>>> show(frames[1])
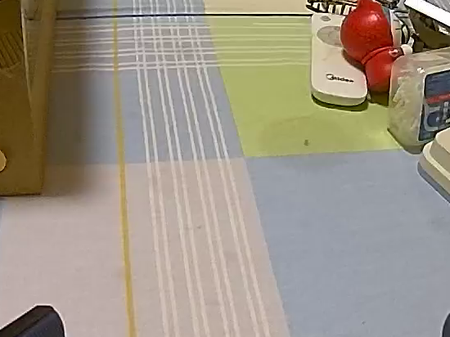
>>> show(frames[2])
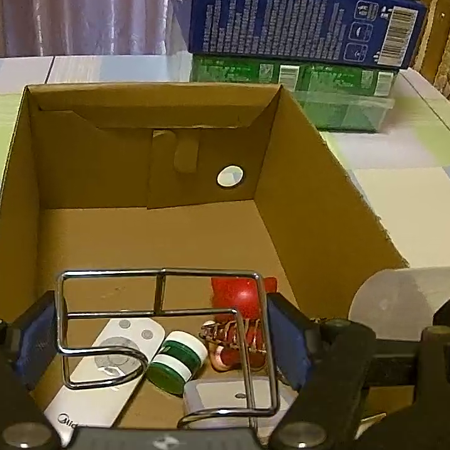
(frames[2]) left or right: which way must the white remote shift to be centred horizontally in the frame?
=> Right
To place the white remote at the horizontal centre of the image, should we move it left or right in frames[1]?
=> Left
